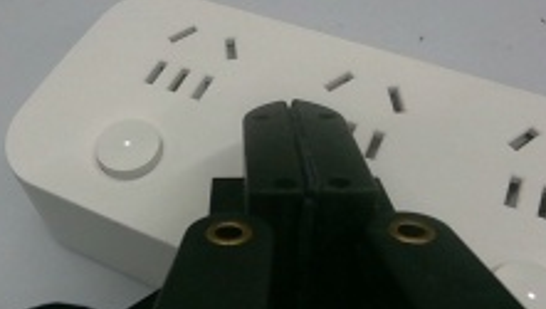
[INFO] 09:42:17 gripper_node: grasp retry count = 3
Tell me the distance between pixel x=28, y=55 and the power strip at x=418, y=144. (in centimeters) Answer in a sentence. In the real scene, pixel x=28, y=55 and the power strip at x=418, y=144 are separated by 13.6 centimeters, point to point.
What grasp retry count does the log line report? The log line reports a grasp retry count of 3.
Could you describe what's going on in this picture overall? A dark gripper with two closed jaws reaches in from the bottom of the view, in front of a white power strip. The strip has groups of slots and round buttons on top, and it rests on a plain, pale grey surface.
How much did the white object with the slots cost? Can't tell from the photo.
Could you estimate how far the power strip at x=418, y=144 is from the camera? (in centimeters) Answer in a sentence. In camera coordinates, the power strip at x=418, y=144 has a depth of 11.9 centimeters.
